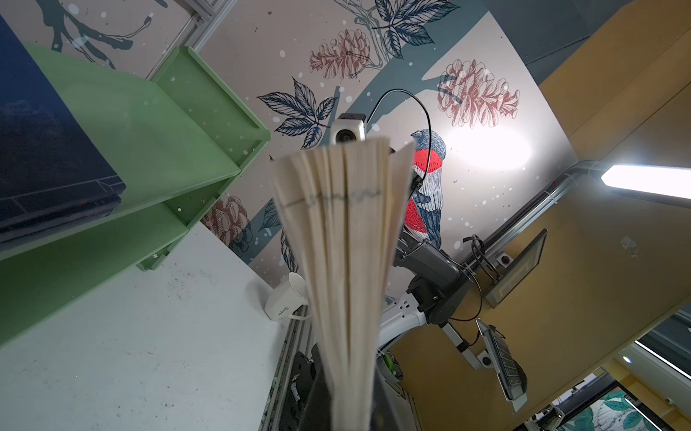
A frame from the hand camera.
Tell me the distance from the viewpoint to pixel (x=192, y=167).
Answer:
352 mm
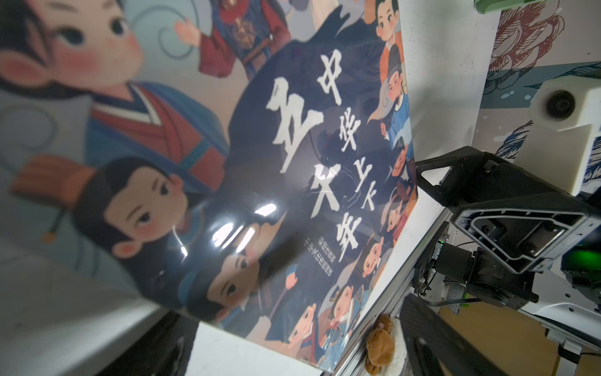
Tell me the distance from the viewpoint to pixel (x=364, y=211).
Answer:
145 mm
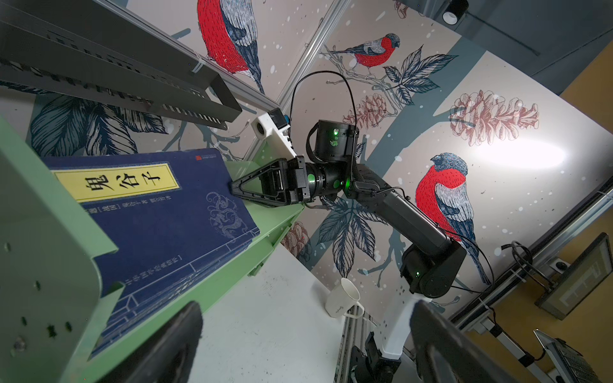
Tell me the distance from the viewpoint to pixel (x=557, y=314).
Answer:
644 mm
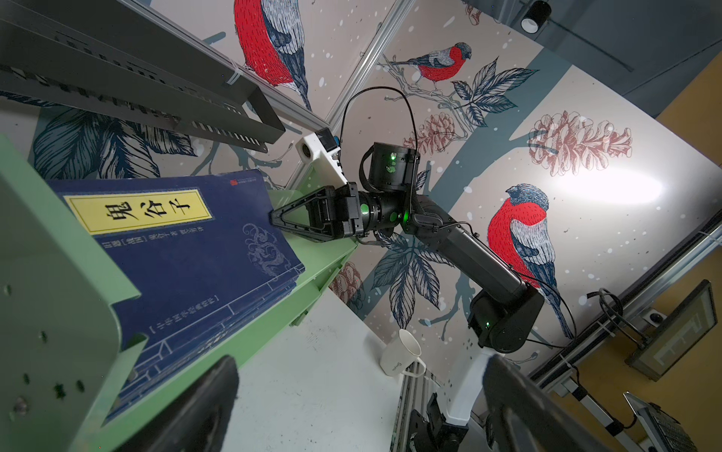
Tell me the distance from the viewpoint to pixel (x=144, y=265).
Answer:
175 mm
